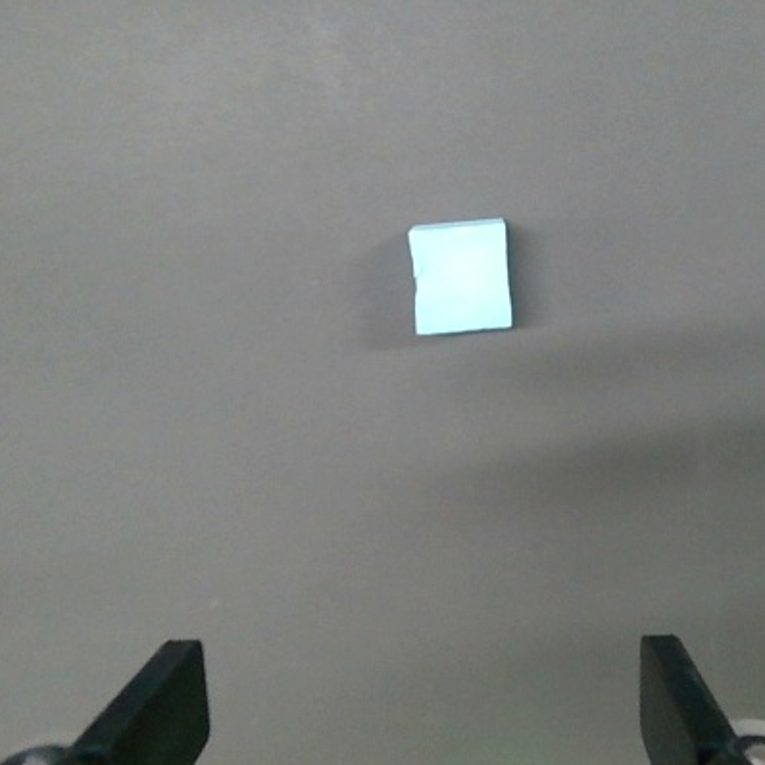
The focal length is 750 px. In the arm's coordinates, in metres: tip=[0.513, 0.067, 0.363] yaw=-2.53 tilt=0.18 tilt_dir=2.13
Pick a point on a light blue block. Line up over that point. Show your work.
Light blue block: pixel (462, 277)
Where the gripper would land: (462, 354)
Gap right in the image ≈ 0.003 m
Gap up in the image ≈ 0.058 m
Image right, in the arm's axes = (cos(yaw), sin(yaw)) = (cos(-2.53), sin(-2.53)) = (-0.819, -0.574)
Image up, in the arm's axes = (-sin(yaw), cos(yaw)) = (0.574, -0.819)
Move = gap right × image right + gap up × image up = 0.003 × (-0.819, -0.574) + 0.058 × (0.574, -0.819) = (0.031, -0.049) m
New position = tip + move = (0.513, 0.067) + (0.031, -0.049) = (0.544, 0.018) m
Distance to move = √(0.031² + (-0.049)²) = 0.058 m
Already lined up (within 0.02 m)? 0.058 ≥ 0.02, so no
